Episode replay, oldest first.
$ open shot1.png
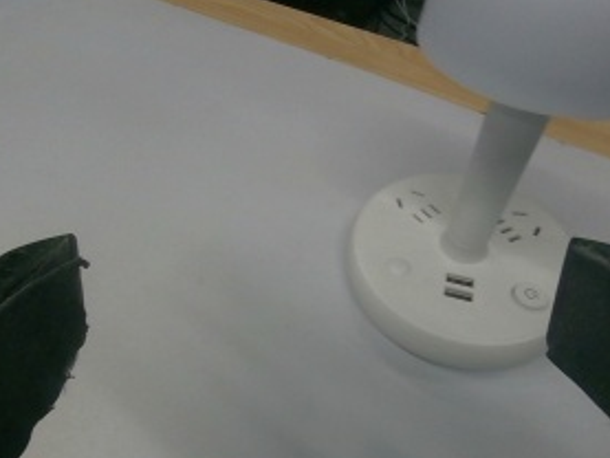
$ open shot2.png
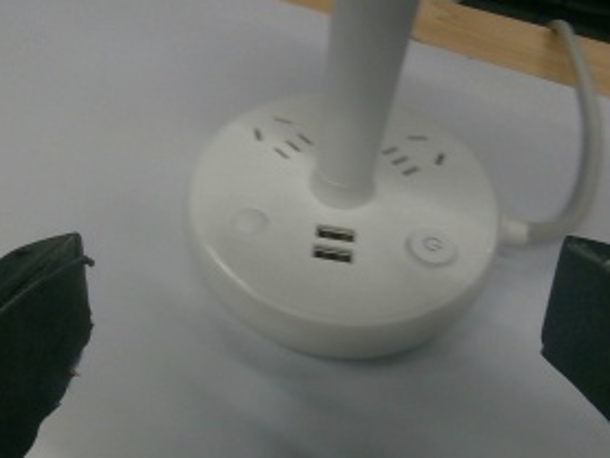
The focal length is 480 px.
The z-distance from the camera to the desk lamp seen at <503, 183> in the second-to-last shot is 21 centimetres.
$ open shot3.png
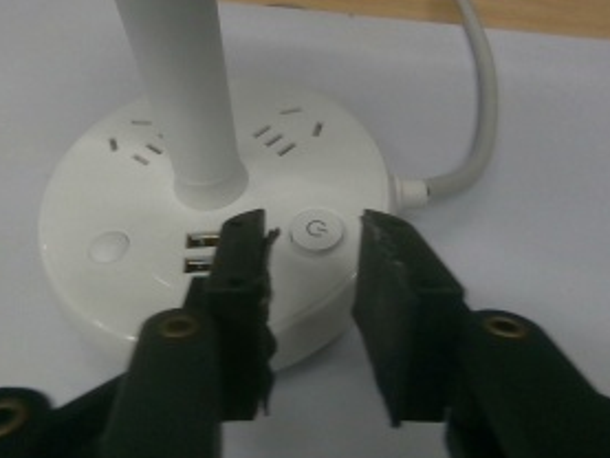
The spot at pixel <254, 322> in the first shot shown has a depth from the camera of 26 centimetres.
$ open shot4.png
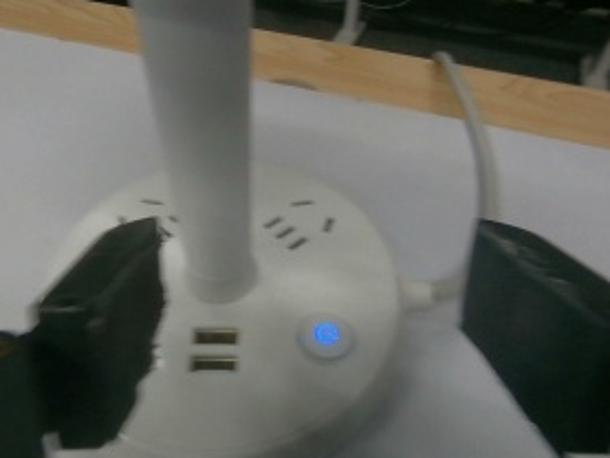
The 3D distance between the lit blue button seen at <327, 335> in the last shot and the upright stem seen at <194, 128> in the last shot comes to 7 centimetres.
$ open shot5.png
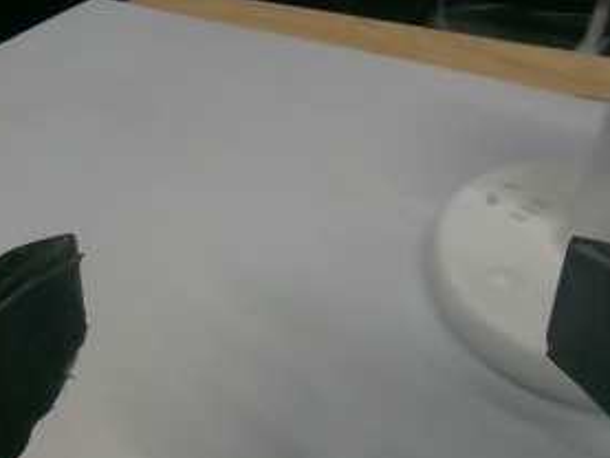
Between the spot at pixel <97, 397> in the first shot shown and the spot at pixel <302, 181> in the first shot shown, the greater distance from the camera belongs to the spot at pixel <302, 181> in the first shot shown.
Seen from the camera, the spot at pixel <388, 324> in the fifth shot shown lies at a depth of 22 centimetres.
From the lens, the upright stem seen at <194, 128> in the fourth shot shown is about 10 centimetres away.
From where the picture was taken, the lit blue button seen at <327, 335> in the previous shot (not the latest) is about 14 centimetres away.
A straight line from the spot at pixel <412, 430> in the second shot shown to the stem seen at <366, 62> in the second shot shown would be 12 centimetres long.
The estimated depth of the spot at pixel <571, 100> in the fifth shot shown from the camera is 32 centimetres.
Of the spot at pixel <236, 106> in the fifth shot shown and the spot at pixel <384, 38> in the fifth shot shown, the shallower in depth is the spot at pixel <236, 106> in the fifth shot shown.
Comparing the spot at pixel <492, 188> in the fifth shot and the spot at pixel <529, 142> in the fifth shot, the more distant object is the spot at pixel <529, 142> in the fifth shot.
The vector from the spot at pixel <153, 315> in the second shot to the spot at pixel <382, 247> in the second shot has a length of 9 centimetres.
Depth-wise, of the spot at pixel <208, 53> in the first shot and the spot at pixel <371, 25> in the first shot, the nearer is the spot at pixel <208, 53> in the first shot.
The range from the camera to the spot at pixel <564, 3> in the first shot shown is 14 centimetres.
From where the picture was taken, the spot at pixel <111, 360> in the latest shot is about 22 centimetres away.
